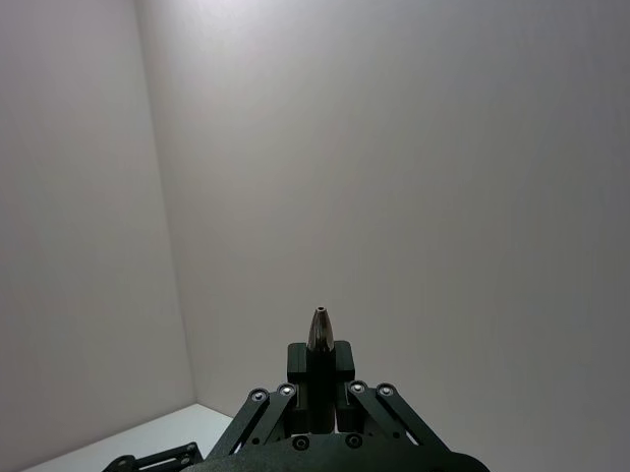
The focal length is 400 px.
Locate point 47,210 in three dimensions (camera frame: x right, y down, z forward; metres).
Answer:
(-0.545, -0.053, 0.802)

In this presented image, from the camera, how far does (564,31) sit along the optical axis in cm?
32.8

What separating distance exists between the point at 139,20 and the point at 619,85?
100.7 centimetres

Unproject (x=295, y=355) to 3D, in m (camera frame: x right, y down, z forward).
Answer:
(-0.008, 0.047, 0.158)

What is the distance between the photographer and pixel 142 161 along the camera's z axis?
935 mm

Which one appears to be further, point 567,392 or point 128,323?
point 128,323

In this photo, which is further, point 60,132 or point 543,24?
point 60,132

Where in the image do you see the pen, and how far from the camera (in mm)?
(322,331), 150 mm

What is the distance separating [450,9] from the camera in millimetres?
398

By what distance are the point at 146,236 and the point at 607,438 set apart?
2.921 ft

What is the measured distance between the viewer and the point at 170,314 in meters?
0.962

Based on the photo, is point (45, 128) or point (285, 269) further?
point (45, 128)

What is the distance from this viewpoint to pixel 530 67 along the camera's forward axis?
1.149ft

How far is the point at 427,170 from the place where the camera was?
44.0 cm

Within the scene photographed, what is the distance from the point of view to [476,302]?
0.416 m

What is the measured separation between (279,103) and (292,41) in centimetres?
8.9

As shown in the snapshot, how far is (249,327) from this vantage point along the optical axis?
75.7 centimetres

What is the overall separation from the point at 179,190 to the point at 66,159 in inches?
9.27
